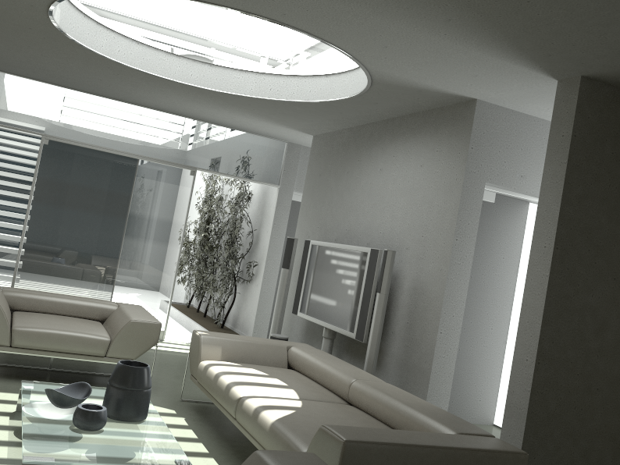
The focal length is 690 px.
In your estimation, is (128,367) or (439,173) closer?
(128,367)

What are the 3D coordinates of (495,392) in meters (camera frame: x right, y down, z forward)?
(1.48, 1.28, 5.58)

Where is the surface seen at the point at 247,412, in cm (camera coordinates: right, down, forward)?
(-36, 104, 404)

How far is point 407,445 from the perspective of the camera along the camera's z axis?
310cm

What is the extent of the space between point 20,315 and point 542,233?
4.05 metres

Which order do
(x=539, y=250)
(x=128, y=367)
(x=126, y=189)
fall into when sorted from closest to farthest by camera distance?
(x=128, y=367)
(x=539, y=250)
(x=126, y=189)

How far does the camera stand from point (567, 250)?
424cm

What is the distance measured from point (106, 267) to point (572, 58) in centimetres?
577

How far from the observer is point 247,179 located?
8.61m

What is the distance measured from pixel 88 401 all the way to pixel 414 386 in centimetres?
239

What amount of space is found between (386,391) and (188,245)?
6.55 meters

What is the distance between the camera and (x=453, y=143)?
17.7 ft

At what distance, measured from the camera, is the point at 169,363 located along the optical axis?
6.97m

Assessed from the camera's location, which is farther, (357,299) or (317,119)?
(317,119)

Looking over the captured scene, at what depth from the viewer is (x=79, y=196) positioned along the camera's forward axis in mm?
7866

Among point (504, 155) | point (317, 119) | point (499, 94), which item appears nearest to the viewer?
point (499, 94)

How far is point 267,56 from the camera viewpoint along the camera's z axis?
6063mm

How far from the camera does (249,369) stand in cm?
503

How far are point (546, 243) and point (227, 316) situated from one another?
19.2 ft

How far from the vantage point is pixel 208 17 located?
5263mm

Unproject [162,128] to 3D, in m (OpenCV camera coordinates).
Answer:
(-1.76, -1.25, 8.24)

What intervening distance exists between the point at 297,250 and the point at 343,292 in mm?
1820

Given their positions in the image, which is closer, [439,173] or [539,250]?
[539,250]
